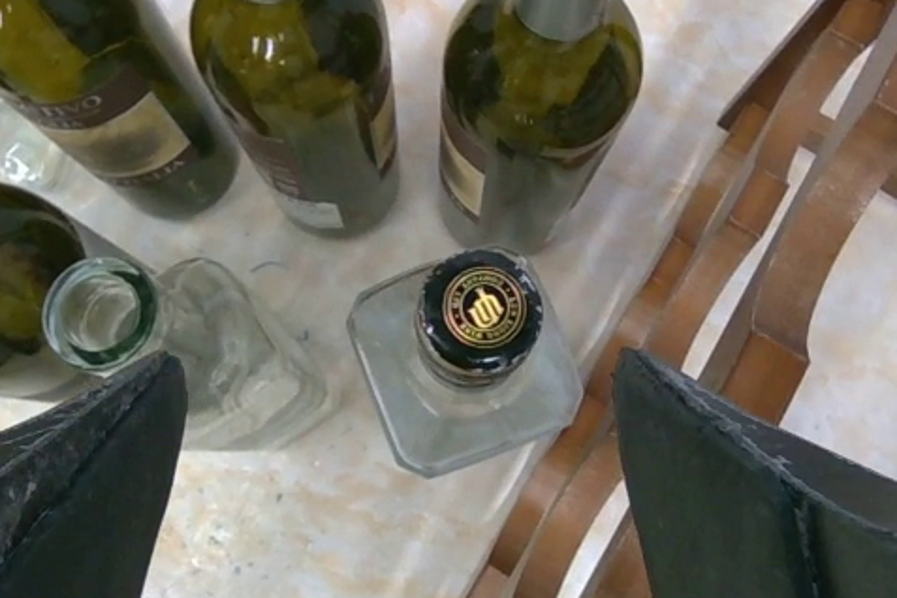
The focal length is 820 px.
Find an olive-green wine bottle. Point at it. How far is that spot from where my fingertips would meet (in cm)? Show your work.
Where the fingertips would meet: pixel (398, 368), depth ≈ 14.9 cm
Olive-green wine bottle: pixel (288, 15), depth ≈ 27.1 cm
Forward = object depth - fingertip depth = 27.1 - 14.9 = 12.2 cm
Right of the fingertips ≈ -4.0 cm
Down from the fingertips ≈ -10.0 cm
Distance = sqrt(forward^2 + right^2 + down^2) = sqrt(12.2^2 + (-4.0)^2 + (-10.0)^2) = 16.3 cm
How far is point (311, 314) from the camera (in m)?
0.46
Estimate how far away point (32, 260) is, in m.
0.27
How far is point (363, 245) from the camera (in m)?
0.47
